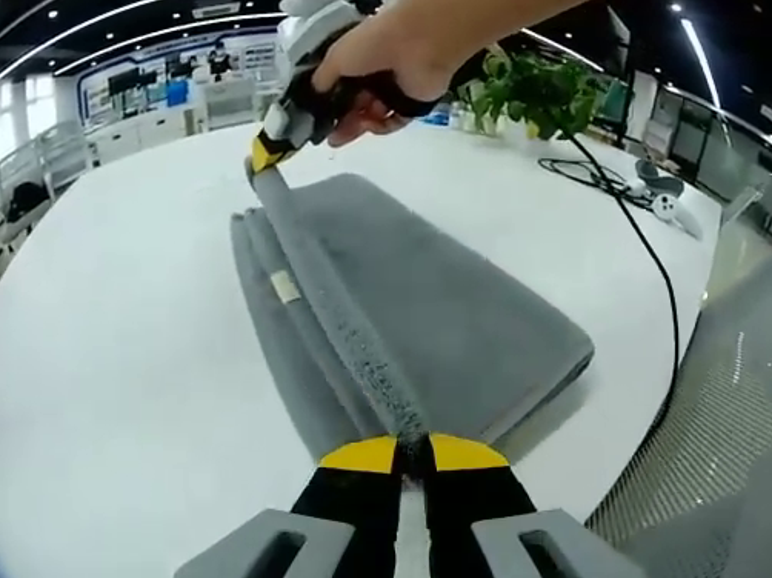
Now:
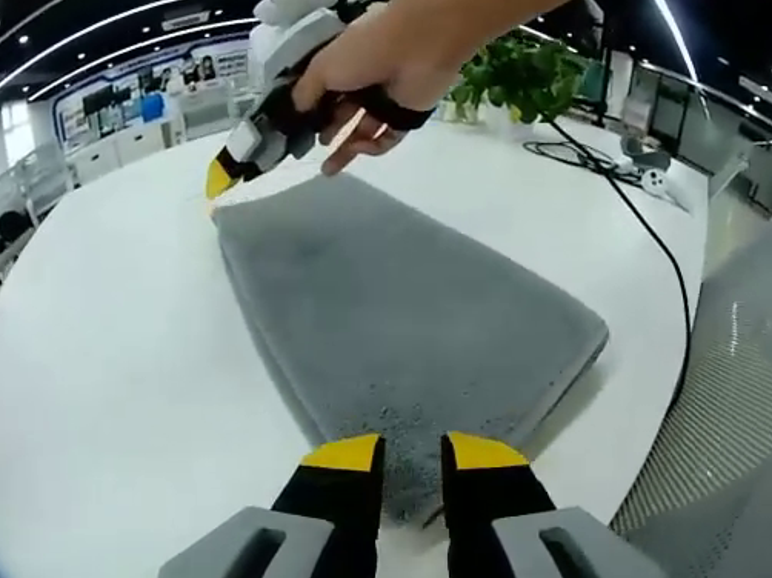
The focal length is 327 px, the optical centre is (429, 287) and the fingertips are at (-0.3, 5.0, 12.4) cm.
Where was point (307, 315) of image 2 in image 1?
[311, 311]
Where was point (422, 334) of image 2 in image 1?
[417, 336]
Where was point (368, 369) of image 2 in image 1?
[365, 366]
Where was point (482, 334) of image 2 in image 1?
[471, 340]
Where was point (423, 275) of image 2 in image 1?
[424, 282]
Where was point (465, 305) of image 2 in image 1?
[459, 312]
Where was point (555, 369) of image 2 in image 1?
[536, 379]
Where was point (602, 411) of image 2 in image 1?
[584, 423]
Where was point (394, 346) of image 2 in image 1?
[391, 346]
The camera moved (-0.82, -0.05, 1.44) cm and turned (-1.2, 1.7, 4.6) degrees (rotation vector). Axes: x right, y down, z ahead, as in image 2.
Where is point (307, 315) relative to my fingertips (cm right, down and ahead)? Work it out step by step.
In image 1: (311, 311)
Lens distortion: small
With the camera's turn undone = (311, 311) rotated by (1.2, -1.7, -4.6) degrees = (302, 314)
Parallax in x = 302 - 307 = -5 px, too small to triangulate
Depth by eye ~ 20.7 cm
Right of the camera ~ -8.1 cm
Down from the camera ~ 1.9 cm
From the fingertips = (right, down, depth) - fingertips = (-8.1, 1.9, 20.7) - (-0.3, 5.0, 12.4) = (-7.8, -3.1, 8.3) cm
Between the fingers? no
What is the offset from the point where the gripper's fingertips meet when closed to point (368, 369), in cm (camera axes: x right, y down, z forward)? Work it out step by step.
In image 1: (365, 366)
Lens distortion: small
With the camera's turn undone = (365, 366) rotated by (1.2, -1.7, -4.6) degrees = (362, 365)
Parallax in x = 362 - 368 = -6 px, too small to triangulate
Depth by eye ~ 17.3 cm
Right of the camera ~ -3.3 cm
Down from the camera ~ 4.5 cm
From the fingertips = (right, down, depth) - fingertips = (-3.3, 4.5, 17.3) - (-0.3, 5.0, 12.4) = (-3.0, -0.5, 4.9) cm
Between the fingers? no
